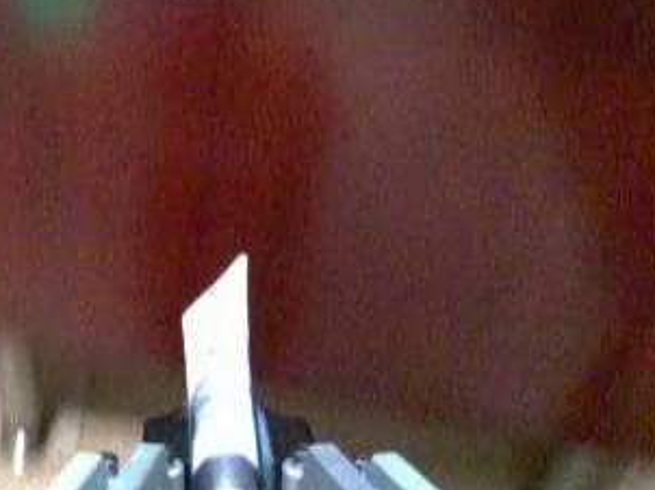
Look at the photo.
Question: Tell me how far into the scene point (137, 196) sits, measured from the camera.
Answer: 55.7 cm

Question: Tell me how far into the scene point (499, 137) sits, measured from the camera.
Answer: 53.2 cm

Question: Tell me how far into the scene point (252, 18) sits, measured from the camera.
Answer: 46.6 cm

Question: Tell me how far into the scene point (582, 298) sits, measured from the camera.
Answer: 63.0 cm

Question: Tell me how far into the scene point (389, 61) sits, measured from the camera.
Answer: 49.2 cm

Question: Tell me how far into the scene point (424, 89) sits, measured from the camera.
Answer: 50.7 cm

